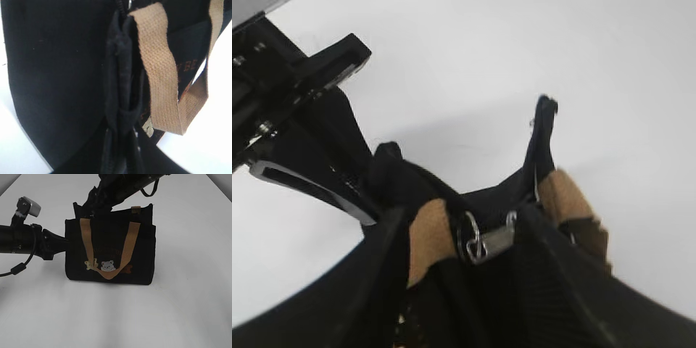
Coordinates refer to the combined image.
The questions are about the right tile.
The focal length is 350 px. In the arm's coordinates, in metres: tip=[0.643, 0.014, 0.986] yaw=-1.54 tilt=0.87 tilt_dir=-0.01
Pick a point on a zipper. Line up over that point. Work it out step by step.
Zipper: at (485, 240)
Where the gripper would land: (457, 252)
Gap right in the picture ≈ 0.012 m
Gap up in the picture ≈ 0.005 m
Picture right, in the arm's axes = (cos(yaw), sin(yaw)) = (cos(-1.54), sin(-1.54)) = (0.031, -1.000)
Picture up, in the arm's axes = (-sin(yaw), cos(yaw)) = (1.000, 0.031)
Move = gap right × picture right + gap up × picture up = 0.012 × (0.031, -1.000) + 0.005 × (1.000, 0.031) = (0.005, -0.012) m
Goal = tip + move = (0.643, 0.014) + (0.005, -0.012) = (0.648, 0.002) m
Distance to move = √(0.005² + (-0.012)²) = 0.013 m
Lined up to begin with (within 0.02 m)? 0.013 < 0.02, so yes
